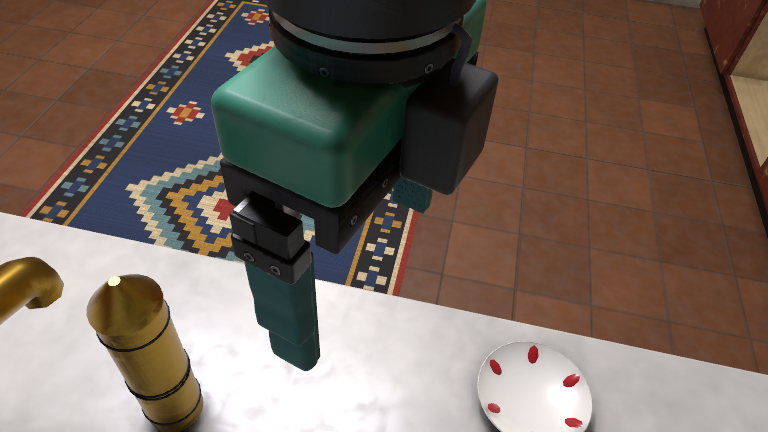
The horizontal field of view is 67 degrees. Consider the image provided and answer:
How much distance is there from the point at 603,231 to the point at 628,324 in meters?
0.350

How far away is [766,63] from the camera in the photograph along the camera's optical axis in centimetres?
227.3

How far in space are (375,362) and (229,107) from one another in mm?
456

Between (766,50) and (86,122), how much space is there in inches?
101.38

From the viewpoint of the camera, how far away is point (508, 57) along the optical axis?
2.559 m

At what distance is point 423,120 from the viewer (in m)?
0.188

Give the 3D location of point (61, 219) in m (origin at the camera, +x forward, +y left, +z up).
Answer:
(1.800, 0.998, -0.011)

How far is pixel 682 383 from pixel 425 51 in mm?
552

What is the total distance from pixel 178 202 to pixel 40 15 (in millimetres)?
1411

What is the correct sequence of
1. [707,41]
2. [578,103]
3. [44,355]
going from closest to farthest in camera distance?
[44,355], [578,103], [707,41]

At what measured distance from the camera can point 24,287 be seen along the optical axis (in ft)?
1.335

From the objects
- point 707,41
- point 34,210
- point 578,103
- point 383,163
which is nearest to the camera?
point 383,163

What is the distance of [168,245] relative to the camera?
1754 millimetres

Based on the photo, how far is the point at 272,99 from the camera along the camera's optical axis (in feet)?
0.556

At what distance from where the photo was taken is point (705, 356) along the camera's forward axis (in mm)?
1596

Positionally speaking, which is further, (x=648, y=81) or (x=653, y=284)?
(x=648, y=81)

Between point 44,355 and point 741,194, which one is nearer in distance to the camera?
point 44,355

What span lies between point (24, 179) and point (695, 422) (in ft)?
6.658

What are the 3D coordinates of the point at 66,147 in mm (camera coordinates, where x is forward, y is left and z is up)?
(2024, 1105, 238)

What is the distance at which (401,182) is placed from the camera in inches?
12.41

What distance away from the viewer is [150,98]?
87.71 inches

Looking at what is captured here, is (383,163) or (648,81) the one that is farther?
(648,81)

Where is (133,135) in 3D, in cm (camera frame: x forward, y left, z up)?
(208.0, 89.6, 28.8)
